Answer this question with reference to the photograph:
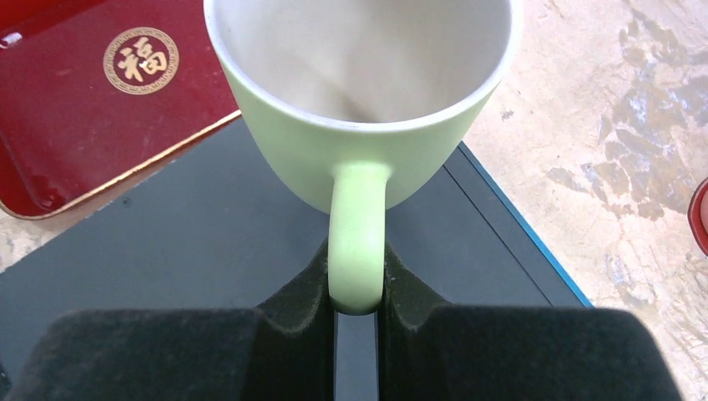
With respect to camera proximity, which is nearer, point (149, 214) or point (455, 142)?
point (455, 142)

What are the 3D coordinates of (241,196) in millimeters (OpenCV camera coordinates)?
(-72, -6, 218)

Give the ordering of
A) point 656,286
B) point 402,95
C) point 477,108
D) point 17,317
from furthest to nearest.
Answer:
1. point 656,286
2. point 17,317
3. point 402,95
4. point 477,108

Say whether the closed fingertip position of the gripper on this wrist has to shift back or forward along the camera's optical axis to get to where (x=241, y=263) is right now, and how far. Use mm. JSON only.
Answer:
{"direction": "forward", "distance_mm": 62}

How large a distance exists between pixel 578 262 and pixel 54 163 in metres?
0.385

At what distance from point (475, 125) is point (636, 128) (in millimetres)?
129

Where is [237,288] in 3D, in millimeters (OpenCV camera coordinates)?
(-71, 47, 209)

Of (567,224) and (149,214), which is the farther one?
(567,224)

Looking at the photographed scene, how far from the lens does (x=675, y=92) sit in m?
0.288

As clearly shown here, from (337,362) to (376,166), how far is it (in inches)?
5.90

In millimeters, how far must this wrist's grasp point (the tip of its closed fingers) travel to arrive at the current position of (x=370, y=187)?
61

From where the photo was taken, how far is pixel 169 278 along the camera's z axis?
0.685ft

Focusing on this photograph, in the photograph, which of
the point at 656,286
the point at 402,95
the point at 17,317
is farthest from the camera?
the point at 656,286

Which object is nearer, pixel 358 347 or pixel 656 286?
pixel 358 347

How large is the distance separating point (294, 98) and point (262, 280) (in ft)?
0.372

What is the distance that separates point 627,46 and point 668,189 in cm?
12.1

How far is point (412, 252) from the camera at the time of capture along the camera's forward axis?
217 millimetres

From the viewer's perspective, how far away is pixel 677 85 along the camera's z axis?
289mm

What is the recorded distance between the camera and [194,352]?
32 millimetres

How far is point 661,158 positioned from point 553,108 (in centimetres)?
9.2

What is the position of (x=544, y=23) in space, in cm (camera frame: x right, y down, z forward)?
(15.1, -15.0, 29.4)

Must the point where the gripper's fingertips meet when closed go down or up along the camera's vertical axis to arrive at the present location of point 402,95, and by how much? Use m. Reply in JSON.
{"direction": "up", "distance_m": 0.061}

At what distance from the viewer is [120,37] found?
27.5 cm

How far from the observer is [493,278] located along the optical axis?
216mm

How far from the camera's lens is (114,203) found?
215 mm

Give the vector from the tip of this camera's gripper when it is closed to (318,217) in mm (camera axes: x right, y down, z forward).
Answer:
(-24, -9, 68)

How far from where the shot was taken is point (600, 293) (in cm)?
26.0
